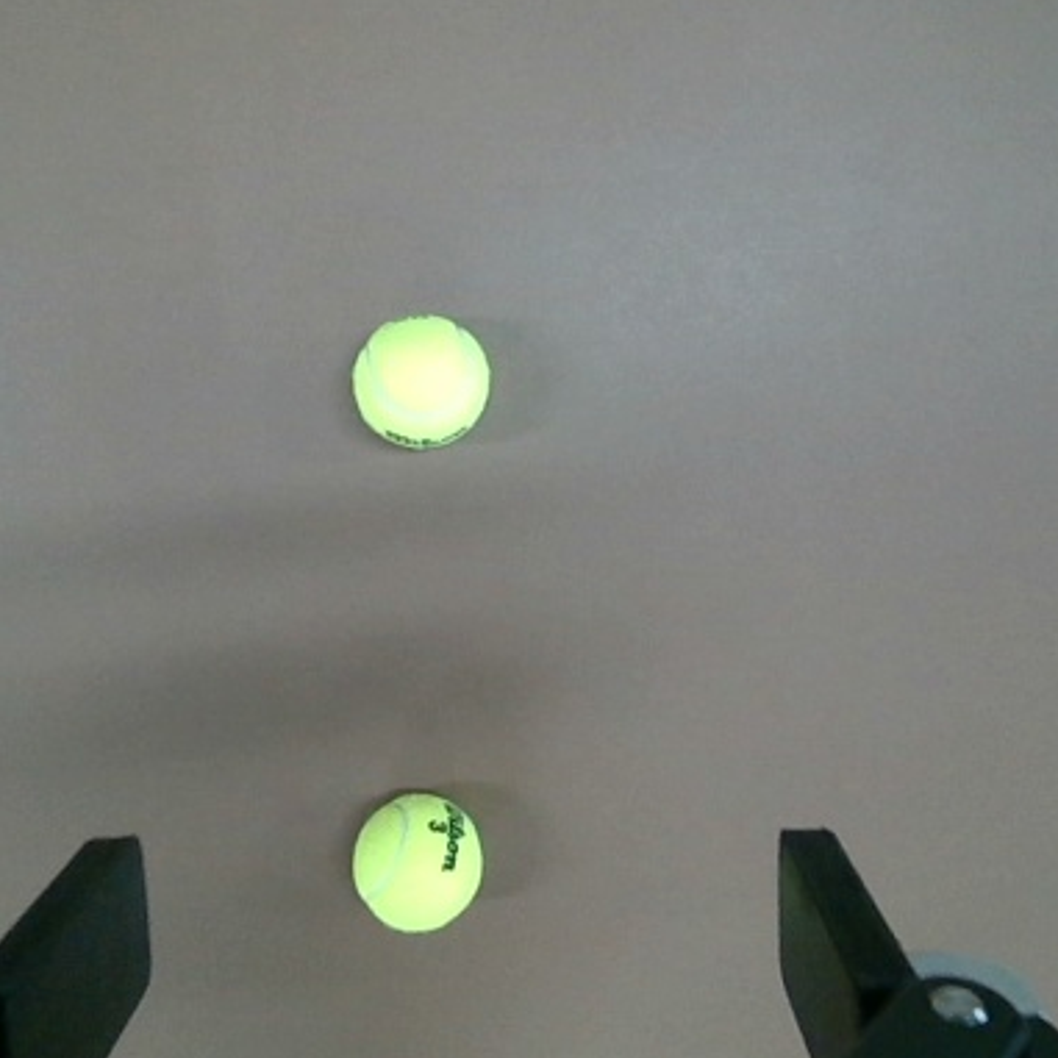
1. Would you say the tennis ball at 420,859 is wider than 0.1 m? True or false?
False
2. Looking at this photo, what's the depth of the tennis ball at 420,859 in m?
0.538
